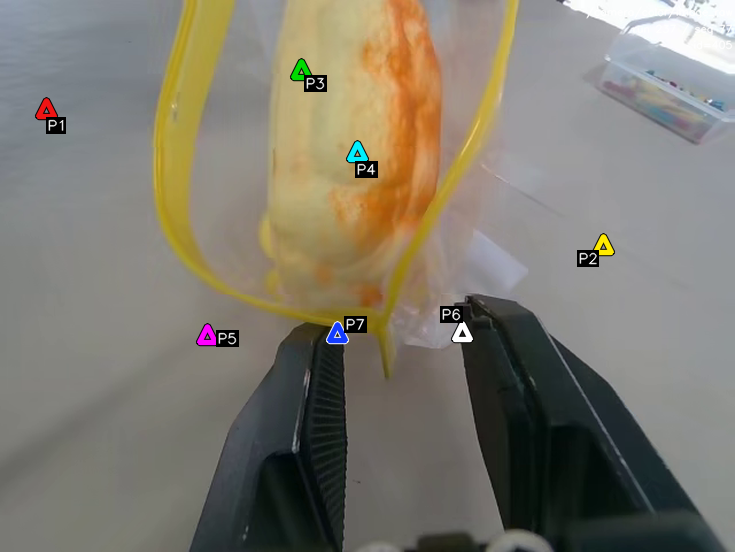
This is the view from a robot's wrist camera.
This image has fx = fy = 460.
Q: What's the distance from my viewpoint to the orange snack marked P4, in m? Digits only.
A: 0.072
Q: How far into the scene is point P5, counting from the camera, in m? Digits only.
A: 0.136
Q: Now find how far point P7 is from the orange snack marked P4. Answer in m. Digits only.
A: 0.036
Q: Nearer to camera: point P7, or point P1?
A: point P7
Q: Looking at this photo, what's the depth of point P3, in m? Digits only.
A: 0.073
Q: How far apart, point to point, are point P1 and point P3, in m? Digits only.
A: 0.174
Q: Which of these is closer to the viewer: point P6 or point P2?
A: point P6
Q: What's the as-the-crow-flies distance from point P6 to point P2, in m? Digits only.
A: 0.172
